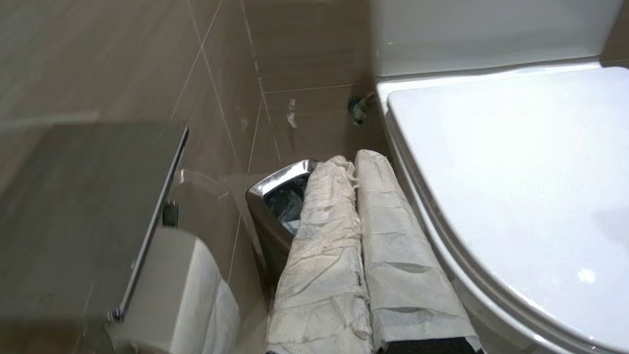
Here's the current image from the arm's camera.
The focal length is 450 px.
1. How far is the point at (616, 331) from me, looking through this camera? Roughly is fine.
43 centimeters
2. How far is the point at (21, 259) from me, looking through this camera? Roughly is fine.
24 centimeters
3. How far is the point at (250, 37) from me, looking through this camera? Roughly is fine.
109 centimeters
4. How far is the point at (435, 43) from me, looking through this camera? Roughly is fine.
80 centimeters
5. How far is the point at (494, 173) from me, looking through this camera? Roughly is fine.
59 centimeters
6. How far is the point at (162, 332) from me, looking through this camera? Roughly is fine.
31 centimeters
